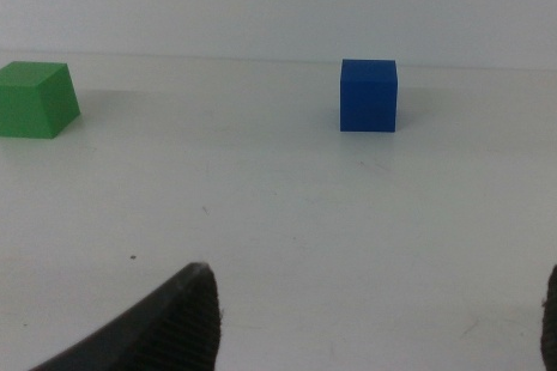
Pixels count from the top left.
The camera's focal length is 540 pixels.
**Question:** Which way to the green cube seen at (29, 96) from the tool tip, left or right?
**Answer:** left

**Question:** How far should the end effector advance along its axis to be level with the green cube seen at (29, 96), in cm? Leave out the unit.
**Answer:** 34.0

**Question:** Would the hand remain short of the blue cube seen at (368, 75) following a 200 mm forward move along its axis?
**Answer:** yes

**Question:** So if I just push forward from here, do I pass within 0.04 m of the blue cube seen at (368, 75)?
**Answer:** yes

